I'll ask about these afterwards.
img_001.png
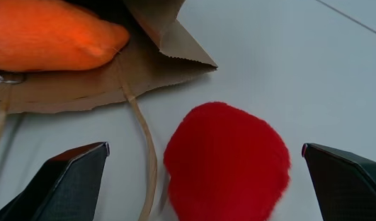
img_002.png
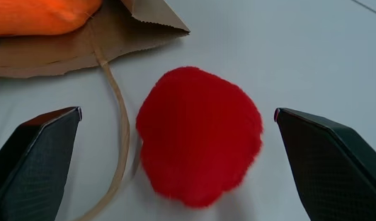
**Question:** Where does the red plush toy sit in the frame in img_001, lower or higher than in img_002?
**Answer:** lower

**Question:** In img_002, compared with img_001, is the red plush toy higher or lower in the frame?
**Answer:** higher

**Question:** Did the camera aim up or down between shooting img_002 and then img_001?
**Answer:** up

